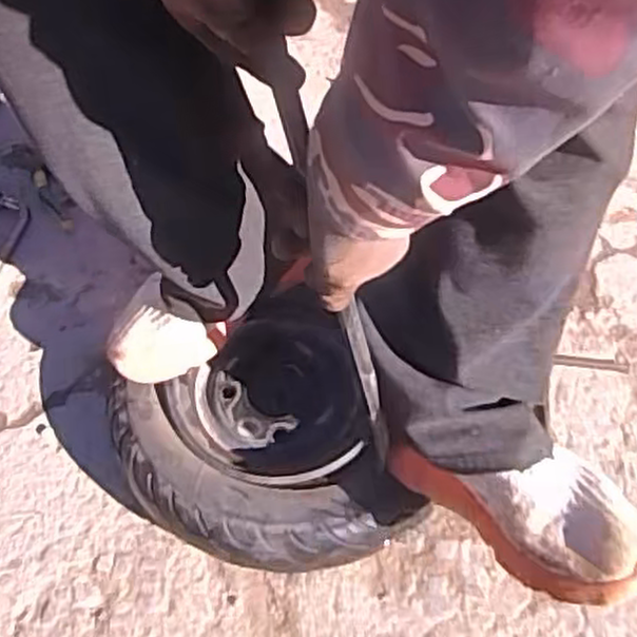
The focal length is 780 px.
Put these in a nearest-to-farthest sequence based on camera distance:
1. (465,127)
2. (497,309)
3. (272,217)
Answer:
(465,127)
(497,309)
(272,217)

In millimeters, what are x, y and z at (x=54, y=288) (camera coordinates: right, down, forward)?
(-332, -38, 949)

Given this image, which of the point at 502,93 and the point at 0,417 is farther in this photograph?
the point at 0,417

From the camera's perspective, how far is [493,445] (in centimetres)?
66.8

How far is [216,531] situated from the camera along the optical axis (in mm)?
708

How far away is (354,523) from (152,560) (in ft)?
0.65

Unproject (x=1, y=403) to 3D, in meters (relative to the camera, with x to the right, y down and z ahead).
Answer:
(-0.356, 0.093, 0.859)

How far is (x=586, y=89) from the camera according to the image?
30.5 cm

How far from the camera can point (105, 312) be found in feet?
3.05

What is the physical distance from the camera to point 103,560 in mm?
768

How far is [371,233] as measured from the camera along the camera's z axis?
463mm

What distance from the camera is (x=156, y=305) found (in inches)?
30.26

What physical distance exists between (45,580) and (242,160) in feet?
1.44

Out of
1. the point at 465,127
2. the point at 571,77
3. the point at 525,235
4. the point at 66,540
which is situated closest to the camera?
the point at 571,77

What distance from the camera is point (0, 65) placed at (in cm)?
45.4

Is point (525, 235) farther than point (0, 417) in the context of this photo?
No

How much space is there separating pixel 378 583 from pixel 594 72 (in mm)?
571

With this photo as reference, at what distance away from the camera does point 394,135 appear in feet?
1.23

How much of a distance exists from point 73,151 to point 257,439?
1.212 ft

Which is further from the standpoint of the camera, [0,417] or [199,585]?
[0,417]

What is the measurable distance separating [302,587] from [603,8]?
612 millimetres

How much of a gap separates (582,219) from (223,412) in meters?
0.41

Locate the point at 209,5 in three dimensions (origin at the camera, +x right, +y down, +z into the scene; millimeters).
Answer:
(-53, -154, 361)
